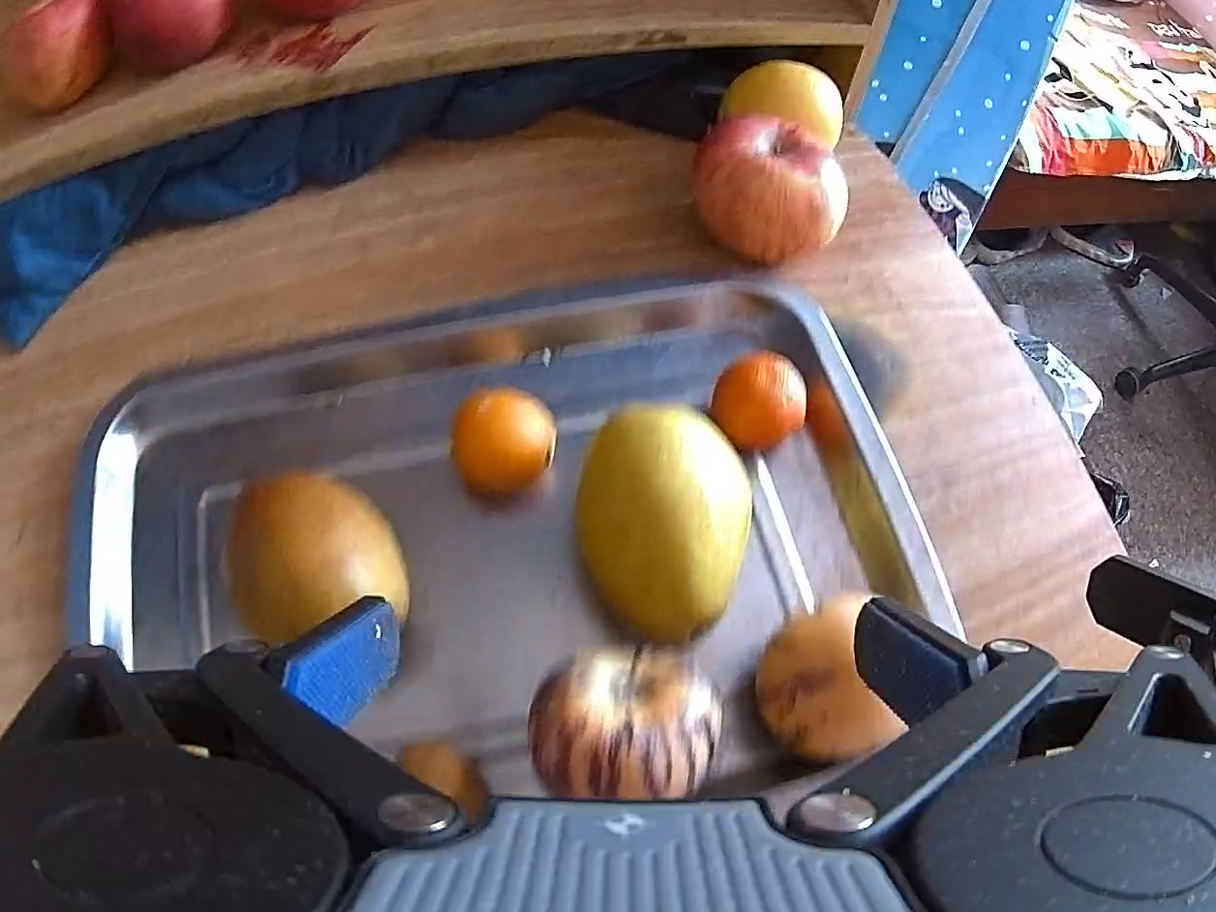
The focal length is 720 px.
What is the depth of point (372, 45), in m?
0.27
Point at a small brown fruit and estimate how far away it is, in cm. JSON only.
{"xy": [441, 767], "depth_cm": 18.1}
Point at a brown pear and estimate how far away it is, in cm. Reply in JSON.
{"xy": [311, 557], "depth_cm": 18.3}
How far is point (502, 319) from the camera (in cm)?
26.8
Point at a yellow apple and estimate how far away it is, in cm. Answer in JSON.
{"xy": [783, 93], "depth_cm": 30.5}
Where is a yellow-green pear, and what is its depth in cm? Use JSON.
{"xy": [664, 520], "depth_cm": 19.7}
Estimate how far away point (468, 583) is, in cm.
23.0
